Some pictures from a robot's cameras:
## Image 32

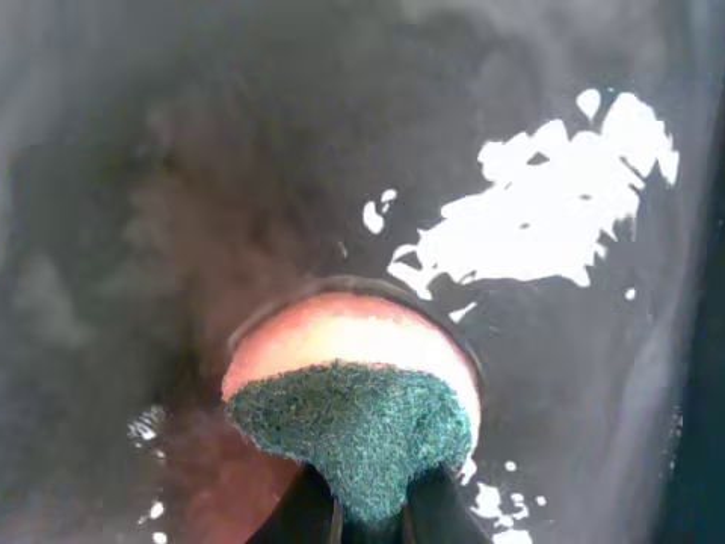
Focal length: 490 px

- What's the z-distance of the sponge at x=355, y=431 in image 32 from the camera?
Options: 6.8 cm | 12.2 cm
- 6.8 cm
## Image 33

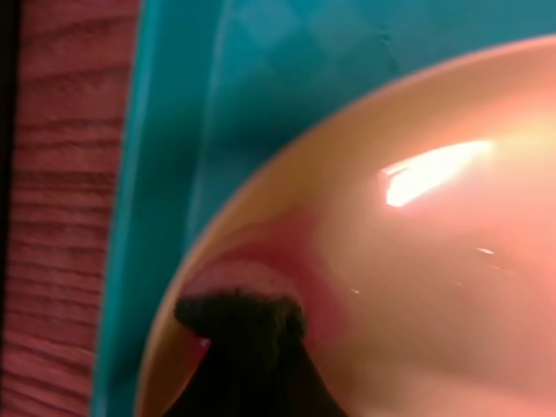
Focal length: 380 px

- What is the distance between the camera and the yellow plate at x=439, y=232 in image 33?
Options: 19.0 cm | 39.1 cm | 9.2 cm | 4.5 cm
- 9.2 cm
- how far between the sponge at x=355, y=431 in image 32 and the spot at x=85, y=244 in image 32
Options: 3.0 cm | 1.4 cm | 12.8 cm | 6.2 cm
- 6.2 cm
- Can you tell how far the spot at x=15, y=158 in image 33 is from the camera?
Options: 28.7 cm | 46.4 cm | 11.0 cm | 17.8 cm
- 11.0 cm
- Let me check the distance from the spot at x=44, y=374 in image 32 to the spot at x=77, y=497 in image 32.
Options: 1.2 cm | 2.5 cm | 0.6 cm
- 2.5 cm
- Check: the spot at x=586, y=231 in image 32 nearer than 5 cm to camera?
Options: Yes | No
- No
